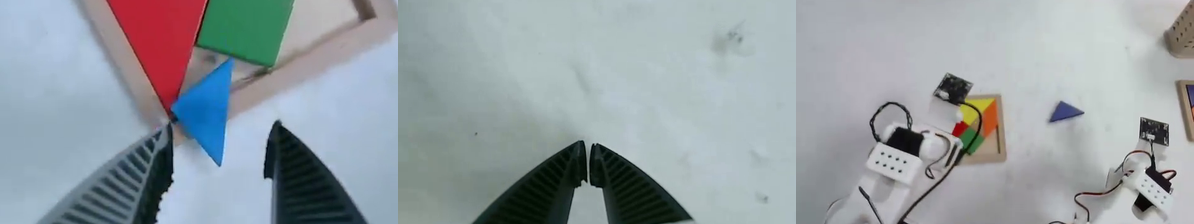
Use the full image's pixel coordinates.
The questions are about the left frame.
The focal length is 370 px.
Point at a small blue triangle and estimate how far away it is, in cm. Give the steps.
Pixel: (206, 109)
Edge pixels: (172, 106), (227, 112)
Span in the image = √((227 − 172)² + (112 − 106)²) = 55 px
True span ≈ 2.3 cm
Distance from the camera = focal length × true span / span in the image = 370 × 2.3 / 55 = 15.5 cm
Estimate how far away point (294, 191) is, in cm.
9.9
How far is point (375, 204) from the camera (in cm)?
17.7
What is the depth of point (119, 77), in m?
0.169
